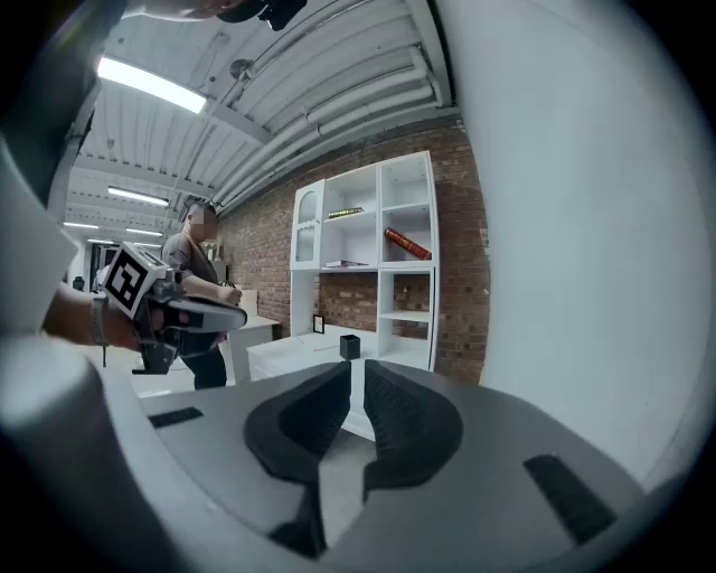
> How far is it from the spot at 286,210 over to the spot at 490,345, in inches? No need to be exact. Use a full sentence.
The segment joining the spot at 286,210 and the spot at 490,345 has a length of 86in.
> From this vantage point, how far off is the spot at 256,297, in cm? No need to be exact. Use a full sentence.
Seen from the camera, the spot at 256,297 lies at a depth of 197cm.
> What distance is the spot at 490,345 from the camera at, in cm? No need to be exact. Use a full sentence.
The spot at 490,345 sits 78cm from the camera.
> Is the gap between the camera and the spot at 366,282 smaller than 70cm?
No
